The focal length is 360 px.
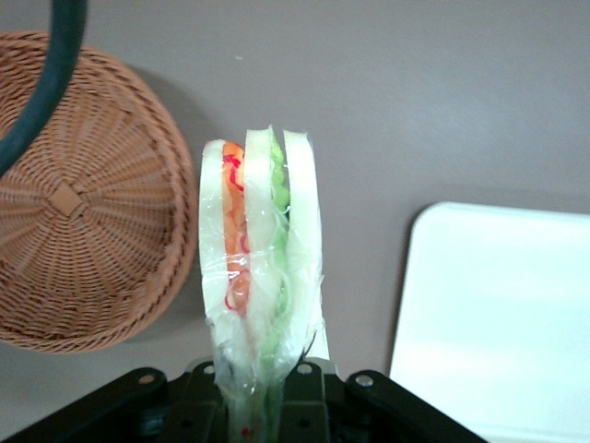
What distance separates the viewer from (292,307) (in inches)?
4.71

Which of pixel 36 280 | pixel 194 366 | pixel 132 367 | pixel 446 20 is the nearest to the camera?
pixel 194 366

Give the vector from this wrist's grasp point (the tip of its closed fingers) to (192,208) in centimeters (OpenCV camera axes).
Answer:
(-8.0, -6.8, 14.8)

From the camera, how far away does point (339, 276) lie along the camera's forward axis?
0.380 metres

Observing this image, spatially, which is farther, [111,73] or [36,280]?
[36,280]

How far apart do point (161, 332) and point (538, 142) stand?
1.441 ft

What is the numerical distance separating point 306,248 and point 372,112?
262 mm

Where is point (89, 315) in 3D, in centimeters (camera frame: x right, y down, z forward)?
(-21.4, 9.2, 36.7)

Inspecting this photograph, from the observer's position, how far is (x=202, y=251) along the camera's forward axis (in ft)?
0.406

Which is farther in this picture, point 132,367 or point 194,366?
point 132,367

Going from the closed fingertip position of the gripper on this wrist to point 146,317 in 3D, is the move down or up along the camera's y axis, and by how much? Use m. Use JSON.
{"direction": "down", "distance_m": 0.033}

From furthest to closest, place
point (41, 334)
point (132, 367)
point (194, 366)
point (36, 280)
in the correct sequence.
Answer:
point (132, 367) → point (36, 280) → point (41, 334) → point (194, 366)

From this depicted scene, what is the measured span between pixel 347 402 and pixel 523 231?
336 millimetres

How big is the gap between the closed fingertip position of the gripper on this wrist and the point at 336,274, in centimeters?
22.3

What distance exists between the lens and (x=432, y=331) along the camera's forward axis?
383 mm

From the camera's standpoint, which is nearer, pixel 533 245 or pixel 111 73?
pixel 111 73

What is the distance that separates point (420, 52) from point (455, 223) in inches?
6.68

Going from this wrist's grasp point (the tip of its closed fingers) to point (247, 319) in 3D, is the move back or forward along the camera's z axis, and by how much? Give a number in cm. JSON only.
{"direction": "back", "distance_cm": 4.8}

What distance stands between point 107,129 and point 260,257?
30.0cm

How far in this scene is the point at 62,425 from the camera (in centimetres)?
9.1

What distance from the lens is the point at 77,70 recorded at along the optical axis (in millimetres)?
313

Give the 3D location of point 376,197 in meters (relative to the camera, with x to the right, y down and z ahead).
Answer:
(0.080, -0.030, 0.363)

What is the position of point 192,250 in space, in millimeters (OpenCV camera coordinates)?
(-94, 22, 320)

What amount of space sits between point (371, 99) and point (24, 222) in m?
0.373

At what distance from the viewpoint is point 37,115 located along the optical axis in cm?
9.1

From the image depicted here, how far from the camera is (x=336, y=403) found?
107 mm

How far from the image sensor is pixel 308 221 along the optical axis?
0.128 metres
